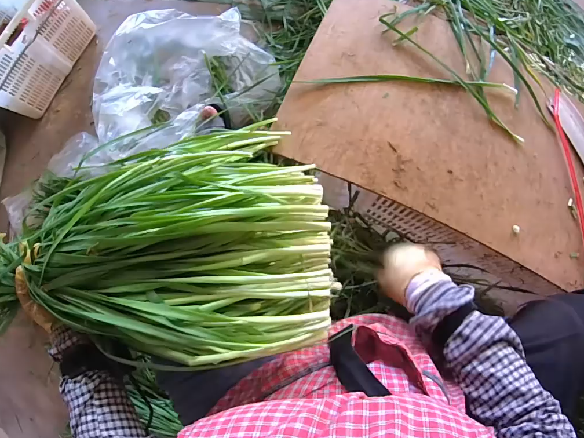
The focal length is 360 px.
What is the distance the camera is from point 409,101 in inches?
18.76

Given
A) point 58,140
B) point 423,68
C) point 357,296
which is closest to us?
point 423,68

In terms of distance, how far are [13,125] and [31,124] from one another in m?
0.10

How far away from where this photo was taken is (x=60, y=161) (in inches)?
33.27

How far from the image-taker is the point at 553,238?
0.44 m

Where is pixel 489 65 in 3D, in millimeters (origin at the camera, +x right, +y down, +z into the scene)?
(318, -264, 478)

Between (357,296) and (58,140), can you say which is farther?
(58,140)

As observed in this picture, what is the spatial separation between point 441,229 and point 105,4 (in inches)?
54.95

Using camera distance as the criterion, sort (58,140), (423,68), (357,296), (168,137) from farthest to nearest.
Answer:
(58,140)
(168,137)
(357,296)
(423,68)

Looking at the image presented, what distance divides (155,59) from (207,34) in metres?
0.22

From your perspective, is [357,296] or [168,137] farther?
[168,137]

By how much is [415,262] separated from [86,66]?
1197mm

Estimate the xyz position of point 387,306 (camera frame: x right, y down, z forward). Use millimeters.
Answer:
(183, 161, 645)

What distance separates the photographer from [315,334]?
0.29 m

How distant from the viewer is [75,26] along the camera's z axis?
0.90 metres

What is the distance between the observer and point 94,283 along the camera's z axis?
33.4cm

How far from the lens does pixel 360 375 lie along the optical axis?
0.970ft

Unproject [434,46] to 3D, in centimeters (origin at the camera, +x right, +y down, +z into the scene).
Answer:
(22.3, -28.1, 48.5)

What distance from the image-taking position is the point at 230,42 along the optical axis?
2.733 ft

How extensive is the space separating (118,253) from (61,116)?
998 millimetres

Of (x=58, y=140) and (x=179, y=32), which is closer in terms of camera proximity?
(x=179, y=32)

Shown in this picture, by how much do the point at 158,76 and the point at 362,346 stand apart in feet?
3.13

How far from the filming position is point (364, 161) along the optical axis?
46.9cm
